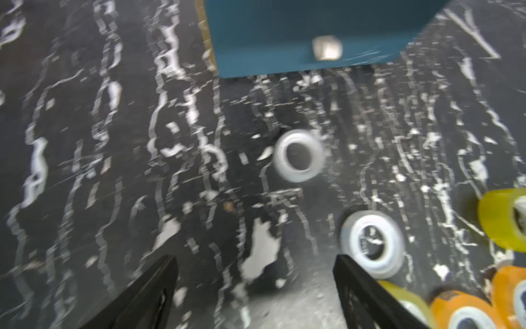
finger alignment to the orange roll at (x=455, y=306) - 15 centimeters right / 6 centimeters down
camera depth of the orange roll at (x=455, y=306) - 14 centimeters
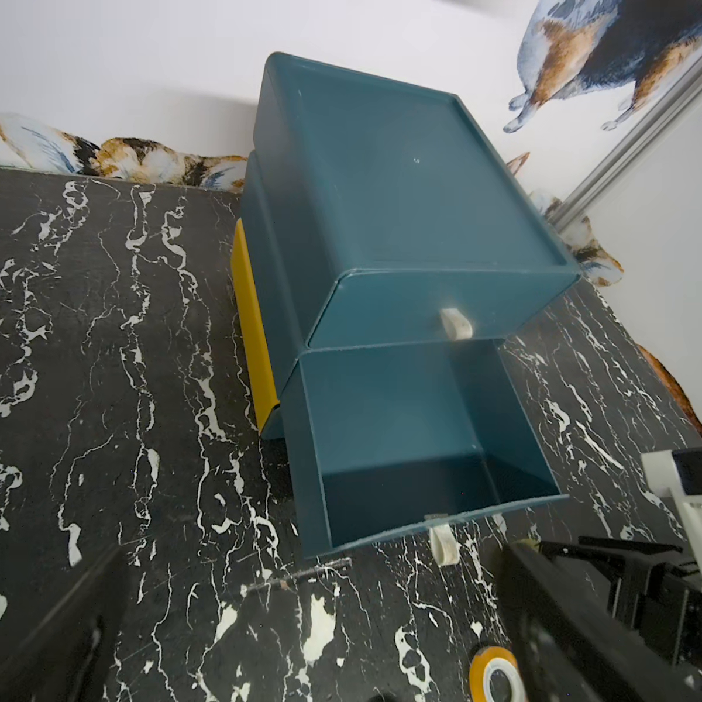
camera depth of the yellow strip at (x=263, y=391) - 35 centimeters
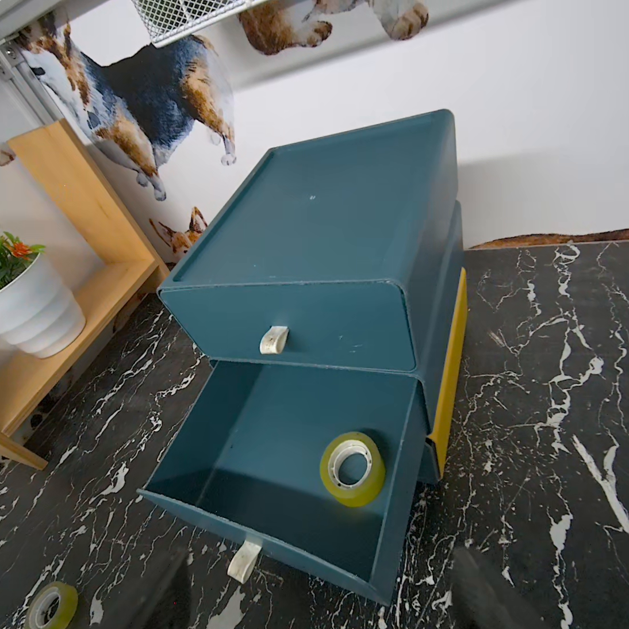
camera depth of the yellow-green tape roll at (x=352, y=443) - 30 centimeters
